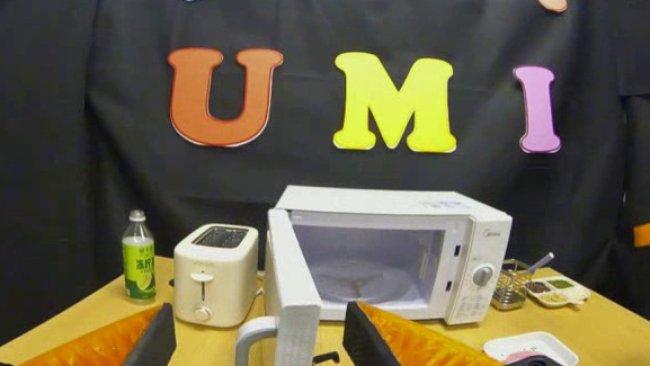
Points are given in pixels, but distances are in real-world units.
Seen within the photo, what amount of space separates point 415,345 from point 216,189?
2.929ft

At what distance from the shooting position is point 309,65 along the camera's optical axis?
96.5cm

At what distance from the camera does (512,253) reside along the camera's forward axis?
1016 millimetres

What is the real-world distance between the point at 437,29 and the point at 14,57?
1.207 meters

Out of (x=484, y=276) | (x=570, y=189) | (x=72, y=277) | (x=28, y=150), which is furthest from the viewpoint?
(x=570, y=189)

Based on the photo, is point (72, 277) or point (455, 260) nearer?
point (455, 260)

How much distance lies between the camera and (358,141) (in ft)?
3.249

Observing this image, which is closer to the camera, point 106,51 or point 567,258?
point 106,51

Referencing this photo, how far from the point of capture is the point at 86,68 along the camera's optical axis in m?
0.826

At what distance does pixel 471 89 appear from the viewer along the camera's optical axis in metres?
0.993

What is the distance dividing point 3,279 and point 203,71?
87.1cm

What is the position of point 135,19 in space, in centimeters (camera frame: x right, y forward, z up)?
(-54.9, 85.6, 54.7)

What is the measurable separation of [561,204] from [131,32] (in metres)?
1.479

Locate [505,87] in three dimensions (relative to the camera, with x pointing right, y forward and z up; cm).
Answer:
(56.8, 98.0, 31.4)

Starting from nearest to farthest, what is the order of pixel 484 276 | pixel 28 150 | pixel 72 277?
1. pixel 484 276
2. pixel 28 150
3. pixel 72 277

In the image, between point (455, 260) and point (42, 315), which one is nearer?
point (455, 260)

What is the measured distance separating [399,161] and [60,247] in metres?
1.001

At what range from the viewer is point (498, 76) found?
38.93 inches

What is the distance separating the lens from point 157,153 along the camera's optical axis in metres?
0.918

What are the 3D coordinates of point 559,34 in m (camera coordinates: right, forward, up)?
(0.848, 0.962, 0.545)

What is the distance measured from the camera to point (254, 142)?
957 mm

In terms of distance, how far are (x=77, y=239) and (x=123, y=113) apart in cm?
44.5

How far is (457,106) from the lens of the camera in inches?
39.26
